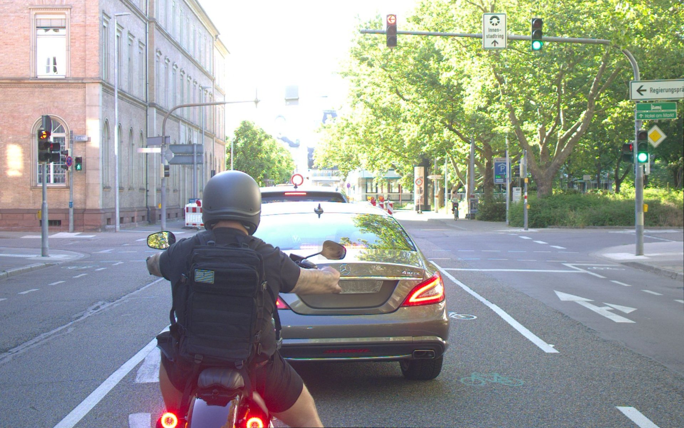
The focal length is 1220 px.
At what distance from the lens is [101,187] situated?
48.3m

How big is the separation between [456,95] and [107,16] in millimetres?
26953

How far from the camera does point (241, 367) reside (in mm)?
4863

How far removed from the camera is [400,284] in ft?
28.8

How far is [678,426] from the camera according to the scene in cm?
826

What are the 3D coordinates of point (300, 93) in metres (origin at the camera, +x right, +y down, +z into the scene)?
(-1.67, -4.90, 51.97)

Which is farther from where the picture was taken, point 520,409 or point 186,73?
point 186,73

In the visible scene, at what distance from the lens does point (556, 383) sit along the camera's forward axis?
9.95 meters

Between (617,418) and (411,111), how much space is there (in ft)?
222

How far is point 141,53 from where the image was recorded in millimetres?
56664

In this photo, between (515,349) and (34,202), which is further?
(34,202)

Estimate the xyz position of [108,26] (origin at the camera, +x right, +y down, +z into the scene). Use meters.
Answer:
(-9.14, -7.17, 48.22)

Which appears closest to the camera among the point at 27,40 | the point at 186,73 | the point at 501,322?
the point at 501,322

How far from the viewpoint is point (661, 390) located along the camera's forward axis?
965cm

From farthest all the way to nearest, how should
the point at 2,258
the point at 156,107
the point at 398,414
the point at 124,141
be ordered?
the point at 156,107
the point at 124,141
the point at 2,258
the point at 398,414

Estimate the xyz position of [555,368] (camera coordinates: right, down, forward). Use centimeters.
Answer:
(191, 139, 1081)

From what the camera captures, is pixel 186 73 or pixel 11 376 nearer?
pixel 11 376

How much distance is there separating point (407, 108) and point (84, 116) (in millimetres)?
30852

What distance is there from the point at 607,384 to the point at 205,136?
226 ft

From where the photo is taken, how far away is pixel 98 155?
48.3m

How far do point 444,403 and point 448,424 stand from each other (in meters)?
0.75

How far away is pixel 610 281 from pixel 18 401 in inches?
587

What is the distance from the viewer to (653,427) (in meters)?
8.11
